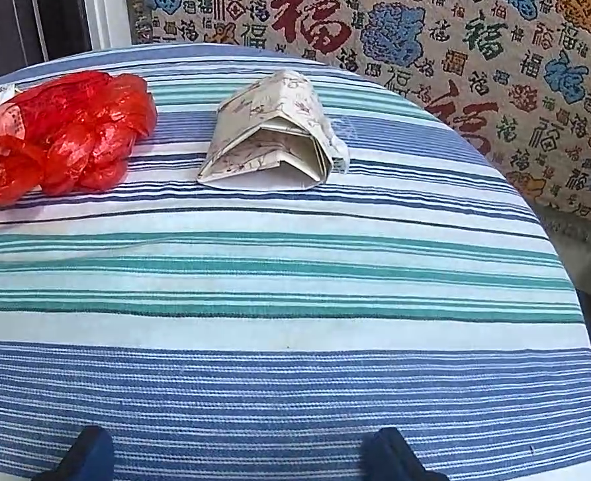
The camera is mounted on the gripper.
depth of the surface at x=98, y=452
I need it in millimetres. Number only. Answer: 91
I want to know how far the surface at x=119, y=191 is from the camera. I need it in millimetres. Number only. Answer: 224
How far from the camera would you say the surface at x=276, y=55 is? I need it in millimetres. Number only. Answer: 459
depth from camera for the surface at x=338, y=154
I need it in millimetres. Number only. Answer: 249
How far into the scene is the surface at x=423, y=240, counting from the camera? I need it in millimetres. Number only. Answer: 218
Estimate the real-world distance between the surface at x=338, y=154 and the surface at x=437, y=141. I need it in millimetres. Number only. Answer: 122
please estimate depth for the surface at x=437, y=141
I need it in millimetres. Number only. Answer: 321
Say the depth of the surface at x=347, y=262. I need it in millimetres. Number only. Answer: 196
